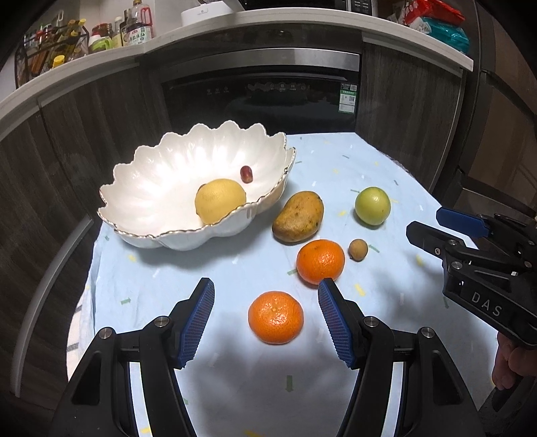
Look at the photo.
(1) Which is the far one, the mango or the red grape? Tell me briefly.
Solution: The red grape is deeper.
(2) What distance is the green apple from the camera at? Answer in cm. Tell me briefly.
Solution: The camera is 22.2 cm from the green apple.
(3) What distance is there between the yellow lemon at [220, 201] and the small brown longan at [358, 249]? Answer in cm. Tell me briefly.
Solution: They're about 15.7 cm apart.
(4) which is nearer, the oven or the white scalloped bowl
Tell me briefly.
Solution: The white scalloped bowl is closer to the camera.
